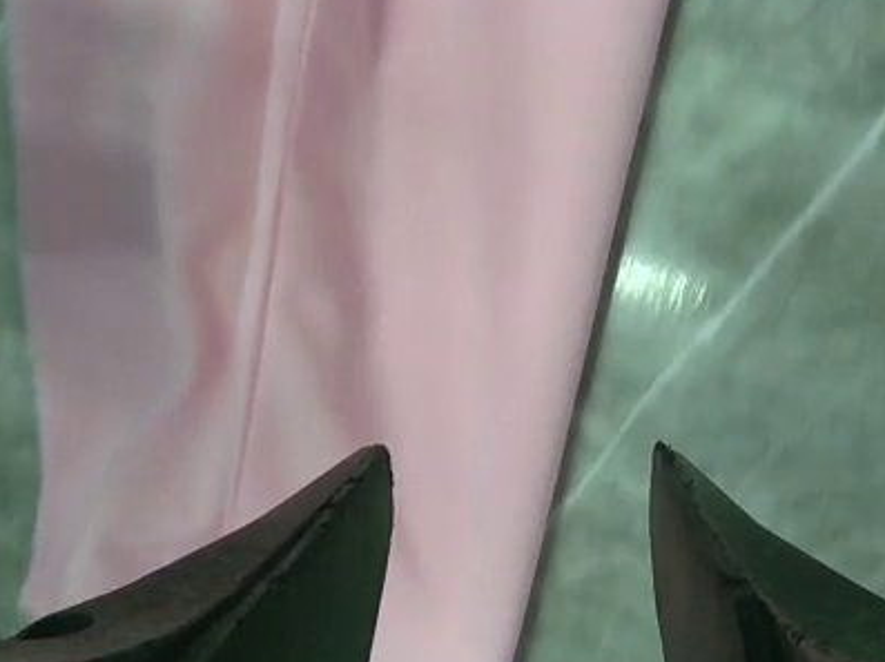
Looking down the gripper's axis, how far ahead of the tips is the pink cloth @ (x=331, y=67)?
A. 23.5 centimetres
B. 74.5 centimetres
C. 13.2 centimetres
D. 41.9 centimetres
C. 13.2 centimetres
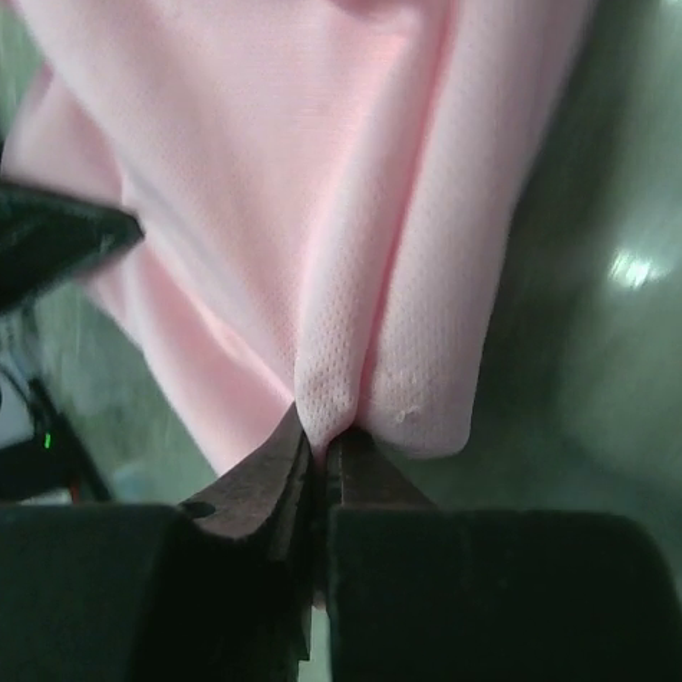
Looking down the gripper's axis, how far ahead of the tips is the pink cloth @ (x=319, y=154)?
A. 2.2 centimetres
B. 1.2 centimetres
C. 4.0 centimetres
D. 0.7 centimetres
C. 4.0 centimetres
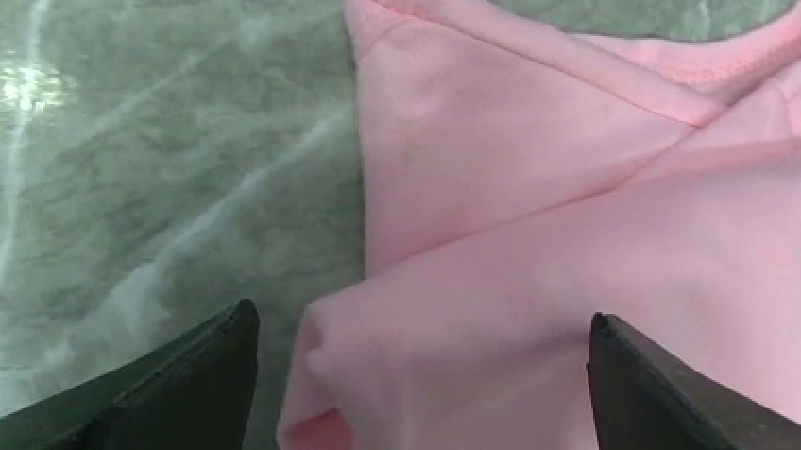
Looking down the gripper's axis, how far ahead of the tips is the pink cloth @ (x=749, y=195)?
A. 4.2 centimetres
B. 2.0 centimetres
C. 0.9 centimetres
A. 4.2 centimetres
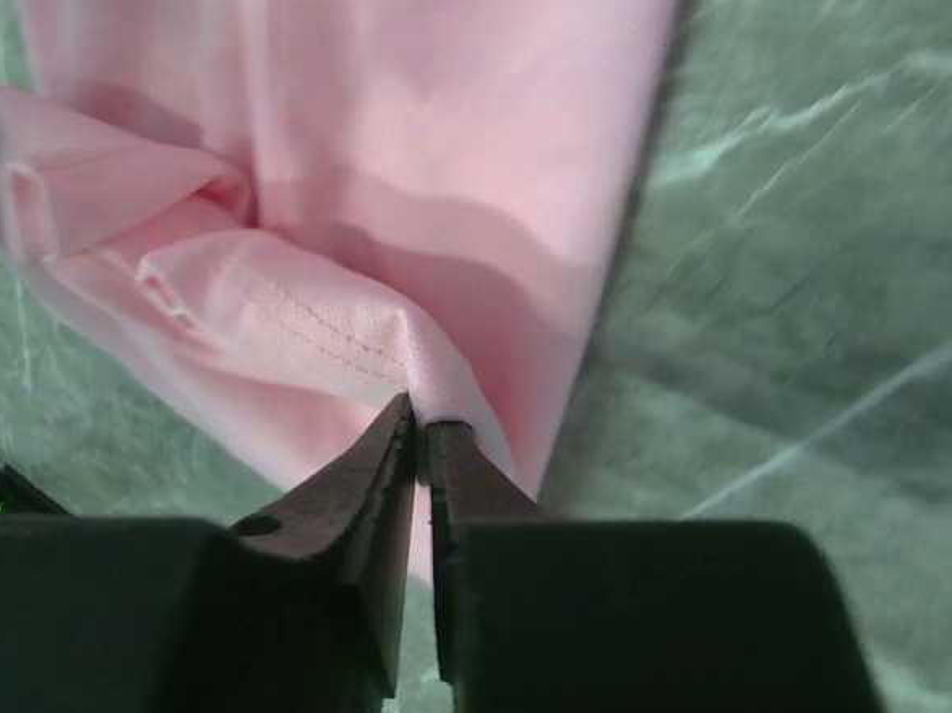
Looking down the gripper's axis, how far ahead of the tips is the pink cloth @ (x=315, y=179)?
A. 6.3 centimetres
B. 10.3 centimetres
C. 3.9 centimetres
A. 6.3 centimetres
